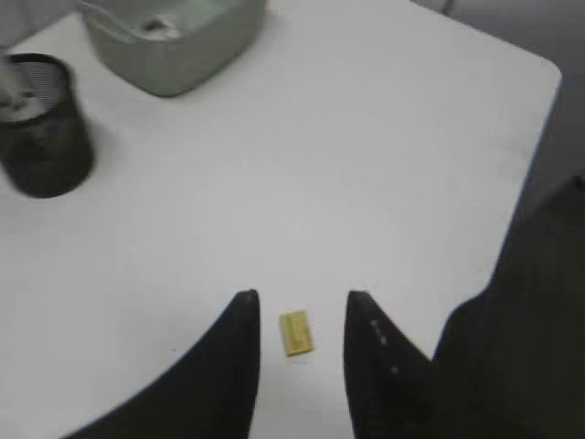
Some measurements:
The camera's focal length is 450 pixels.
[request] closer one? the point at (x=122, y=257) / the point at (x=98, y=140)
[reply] the point at (x=122, y=257)
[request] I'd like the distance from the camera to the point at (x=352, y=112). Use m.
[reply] 0.53 metres
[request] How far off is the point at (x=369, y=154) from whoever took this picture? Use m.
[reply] 0.49 metres
